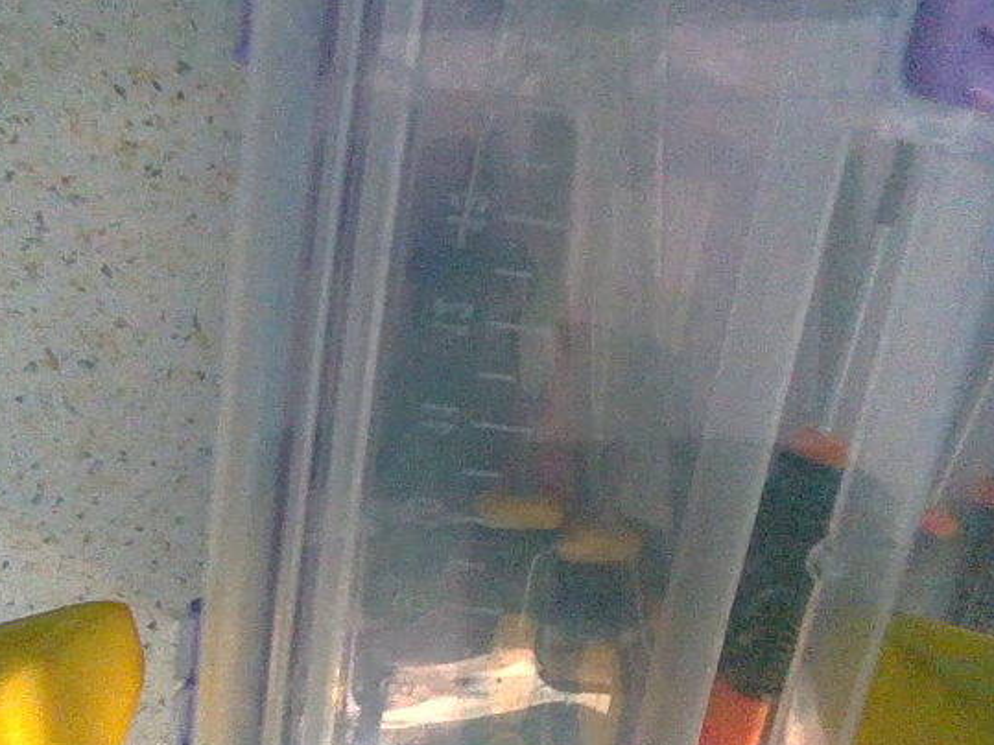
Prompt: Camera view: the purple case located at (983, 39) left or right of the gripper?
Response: It's right for the purple case located at (983, 39).

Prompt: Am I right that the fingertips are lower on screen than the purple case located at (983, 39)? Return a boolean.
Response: True.

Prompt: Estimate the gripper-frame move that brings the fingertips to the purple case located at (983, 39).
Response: Shift 12.9 cm to the right, 6.8 cm up and 13.6 cm forward.

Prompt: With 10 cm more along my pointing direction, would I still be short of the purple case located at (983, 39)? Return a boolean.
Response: true

